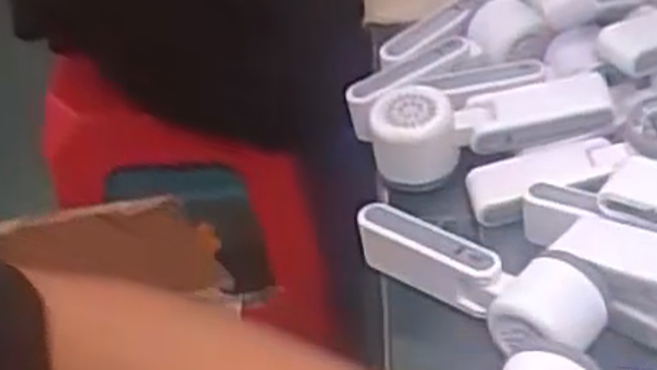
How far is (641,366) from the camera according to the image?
1.774ft

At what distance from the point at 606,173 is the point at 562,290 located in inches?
4.66

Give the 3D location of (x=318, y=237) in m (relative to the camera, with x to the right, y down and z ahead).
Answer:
(-0.010, 0.058, 1.102)

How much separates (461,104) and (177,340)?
32.8cm

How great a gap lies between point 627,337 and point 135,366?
11.12 inches

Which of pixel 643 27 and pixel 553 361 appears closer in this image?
pixel 553 361

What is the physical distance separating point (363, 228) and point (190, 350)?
9.29 inches

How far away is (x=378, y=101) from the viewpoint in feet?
2.234

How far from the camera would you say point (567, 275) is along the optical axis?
0.541 meters

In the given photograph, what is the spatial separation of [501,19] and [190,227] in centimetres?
29.6

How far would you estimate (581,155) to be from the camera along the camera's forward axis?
64.2cm

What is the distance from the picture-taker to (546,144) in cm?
65.2

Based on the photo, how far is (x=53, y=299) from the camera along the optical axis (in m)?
0.420

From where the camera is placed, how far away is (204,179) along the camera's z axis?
112.6 cm

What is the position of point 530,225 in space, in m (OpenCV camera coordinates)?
(0.129, 0.026, 0.630)

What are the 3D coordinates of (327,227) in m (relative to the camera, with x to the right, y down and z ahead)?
(0.000, 0.046, 1.087)

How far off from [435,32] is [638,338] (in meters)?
0.281

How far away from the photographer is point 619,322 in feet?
1.805

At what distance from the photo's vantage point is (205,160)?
3.686 feet
